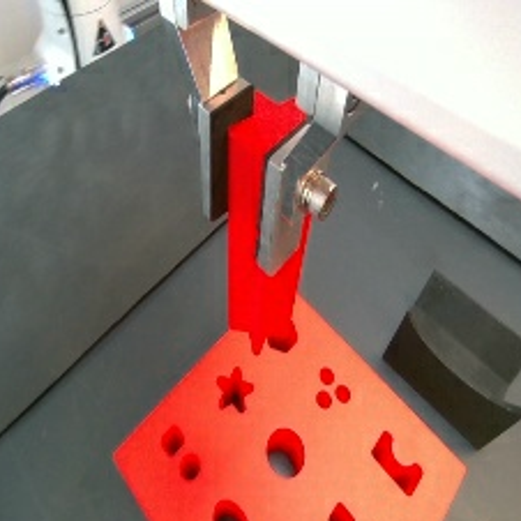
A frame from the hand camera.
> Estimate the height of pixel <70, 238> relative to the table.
approximately 8.8 cm
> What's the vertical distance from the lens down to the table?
approximately 38.5 cm
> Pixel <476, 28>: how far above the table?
approximately 35.5 cm
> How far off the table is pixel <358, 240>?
approximately 0.0 cm
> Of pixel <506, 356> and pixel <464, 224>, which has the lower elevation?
pixel <464, 224>
